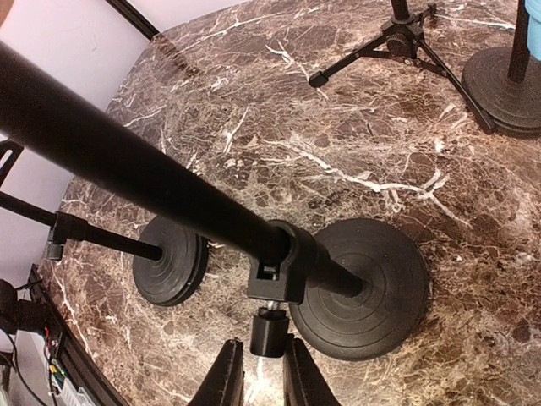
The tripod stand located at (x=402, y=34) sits twenty-seven centimetres from the gripper's fingertips.
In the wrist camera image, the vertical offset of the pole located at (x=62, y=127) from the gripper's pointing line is eight centimetres up.
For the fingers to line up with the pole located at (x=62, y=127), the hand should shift three centimetres left.
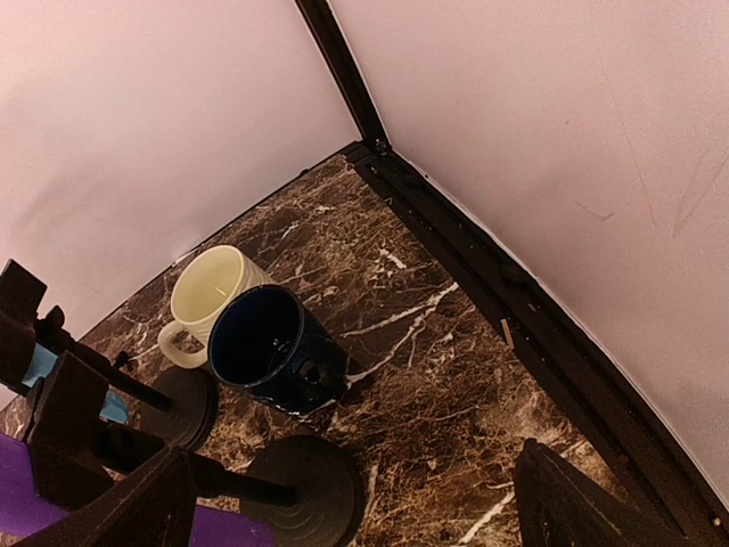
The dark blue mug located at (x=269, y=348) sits twenty-six centimetres from the gripper's fingertips.
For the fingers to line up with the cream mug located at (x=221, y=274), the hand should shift fourteen centimetres left.
